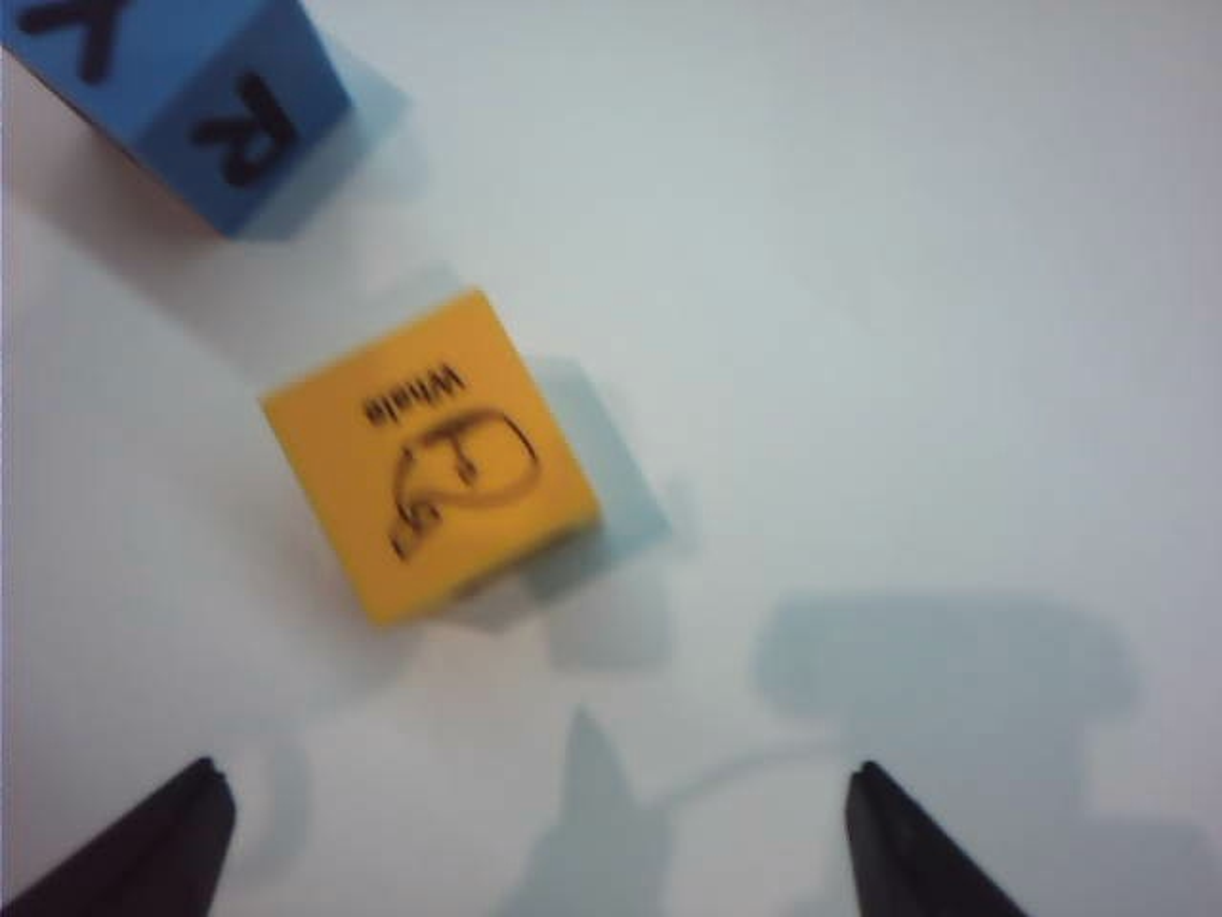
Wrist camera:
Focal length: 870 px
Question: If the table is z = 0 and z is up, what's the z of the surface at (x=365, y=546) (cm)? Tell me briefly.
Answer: It's 5 cm up.

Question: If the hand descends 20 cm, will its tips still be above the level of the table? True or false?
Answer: False

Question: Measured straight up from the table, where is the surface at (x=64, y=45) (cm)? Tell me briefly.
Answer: It's 5 cm up.

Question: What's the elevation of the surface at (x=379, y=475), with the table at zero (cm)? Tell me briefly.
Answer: It's 5 cm up.

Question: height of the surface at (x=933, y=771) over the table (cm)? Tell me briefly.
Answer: Its height is 0 cm.

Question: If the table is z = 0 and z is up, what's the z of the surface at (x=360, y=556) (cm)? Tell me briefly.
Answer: It's 5 cm up.

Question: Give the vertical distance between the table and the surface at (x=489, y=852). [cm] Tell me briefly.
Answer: Its height is 0 cm.

